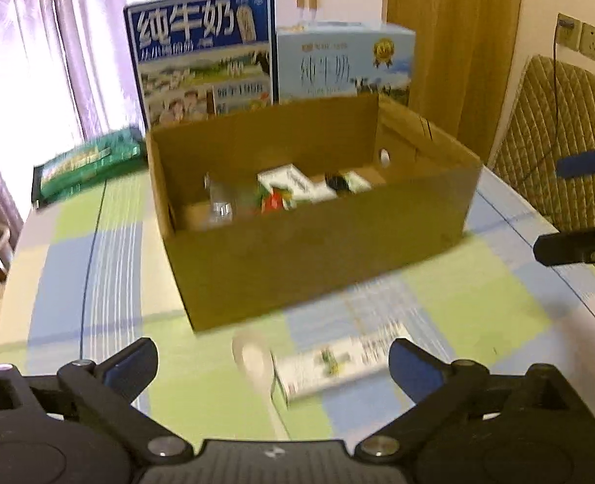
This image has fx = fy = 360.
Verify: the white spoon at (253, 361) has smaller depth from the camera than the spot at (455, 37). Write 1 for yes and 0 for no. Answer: 1
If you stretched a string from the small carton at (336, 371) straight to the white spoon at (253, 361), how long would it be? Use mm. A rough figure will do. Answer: It's about 82 millimeters.
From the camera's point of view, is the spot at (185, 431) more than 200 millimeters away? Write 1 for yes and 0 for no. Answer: 1
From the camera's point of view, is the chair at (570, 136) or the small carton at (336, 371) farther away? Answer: The chair is further.
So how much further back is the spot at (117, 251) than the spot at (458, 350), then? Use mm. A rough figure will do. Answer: Estimated 97 millimeters.
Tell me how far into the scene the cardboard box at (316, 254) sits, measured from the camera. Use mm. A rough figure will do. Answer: Approximately 334 millimeters.
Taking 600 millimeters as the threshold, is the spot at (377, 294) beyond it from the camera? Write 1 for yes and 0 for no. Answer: 0
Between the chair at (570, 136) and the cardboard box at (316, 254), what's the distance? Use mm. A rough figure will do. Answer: Looks like 849 millimeters.
